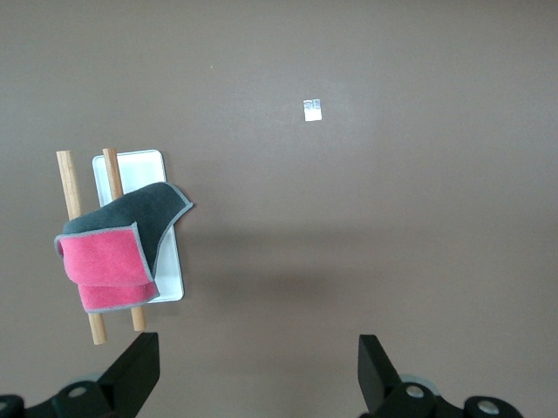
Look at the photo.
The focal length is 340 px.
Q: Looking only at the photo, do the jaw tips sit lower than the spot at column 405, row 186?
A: Yes.
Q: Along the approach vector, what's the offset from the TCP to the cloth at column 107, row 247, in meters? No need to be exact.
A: 0.24 meters.
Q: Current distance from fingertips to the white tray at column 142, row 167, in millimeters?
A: 423 millimeters.
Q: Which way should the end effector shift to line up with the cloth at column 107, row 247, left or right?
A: Left.
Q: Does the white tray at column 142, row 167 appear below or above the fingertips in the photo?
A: Above.
